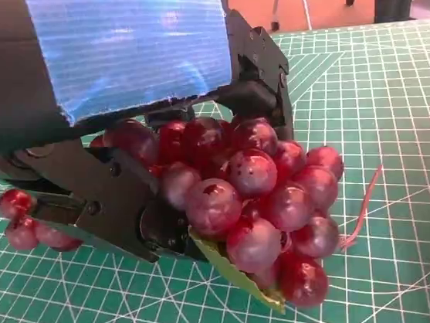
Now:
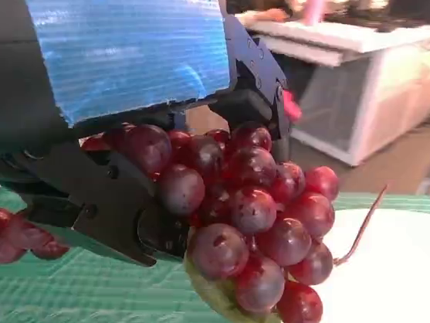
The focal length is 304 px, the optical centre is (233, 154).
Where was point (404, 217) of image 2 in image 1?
out of view
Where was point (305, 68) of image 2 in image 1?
out of view
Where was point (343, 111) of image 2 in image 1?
out of view
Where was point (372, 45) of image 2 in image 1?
out of view
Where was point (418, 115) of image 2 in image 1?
out of view
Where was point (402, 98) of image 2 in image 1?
out of view
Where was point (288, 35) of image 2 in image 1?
out of view
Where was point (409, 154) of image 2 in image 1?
out of view
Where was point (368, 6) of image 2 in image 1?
out of view
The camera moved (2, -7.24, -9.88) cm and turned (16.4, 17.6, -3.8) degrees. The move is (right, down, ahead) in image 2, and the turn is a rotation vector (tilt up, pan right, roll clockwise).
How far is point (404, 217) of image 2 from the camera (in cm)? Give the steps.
Same point in image 1: out of view, so can't triangulate
Depth ≈ 29.6 cm
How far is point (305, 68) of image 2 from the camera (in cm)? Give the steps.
Same point in image 1: out of view, so can't triangulate
Depth ≈ 165.0 cm
